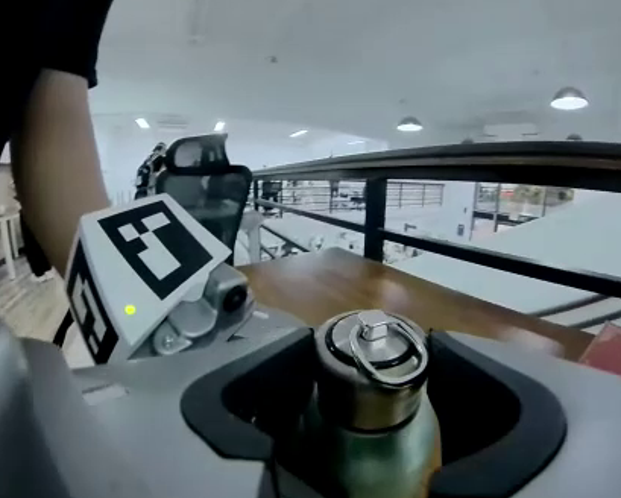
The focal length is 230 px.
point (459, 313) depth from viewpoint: 32 cm
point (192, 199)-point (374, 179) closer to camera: Point (374, 179)
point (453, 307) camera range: 34 cm
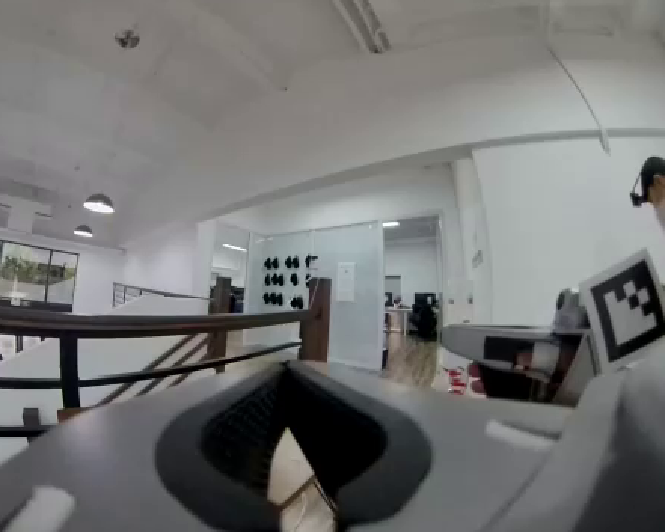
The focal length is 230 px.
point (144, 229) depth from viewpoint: 361 cm
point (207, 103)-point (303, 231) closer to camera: Point (207, 103)
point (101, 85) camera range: 140 cm
